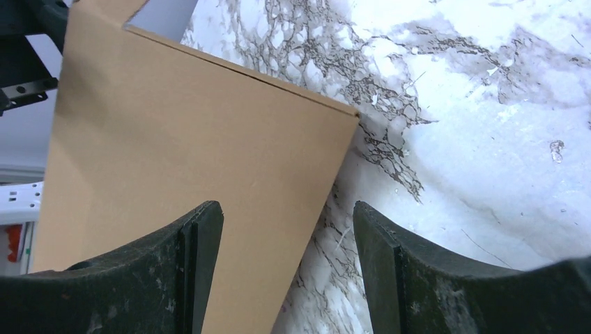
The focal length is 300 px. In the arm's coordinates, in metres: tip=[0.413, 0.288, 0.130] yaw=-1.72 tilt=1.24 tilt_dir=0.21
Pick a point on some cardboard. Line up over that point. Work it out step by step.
Cardboard: pixel (183, 130)
Spot straight below the gripper: (399, 215)
Offset right in the image ~ -0.105 m
Offset up in the image ~ 0.064 m
Image right, in the arm's axes = (cos(yaw), sin(yaw)) = (cos(-1.72), sin(-1.72)) = (-0.149, -0.989)
Image up, in the arm's axes = (-sin(yaw), cos(yaw)) = (0.989, -0.149)
Move = offset right * image right + offset up * image up = -0.105 * (-0.149, -0.989) + 0.064 * (0.989, -0.149) = (0.079, 0.094) m
Target = tip + move = (0.413, 0.288) + (0.079, 0.094) = (0.492, 0.382) m
Length of the move = sqrt(0.079**2 + 0.094**2) = 0.123 m
Already lined up (within 0.02 m)? 0.123 >= 0.02, so no
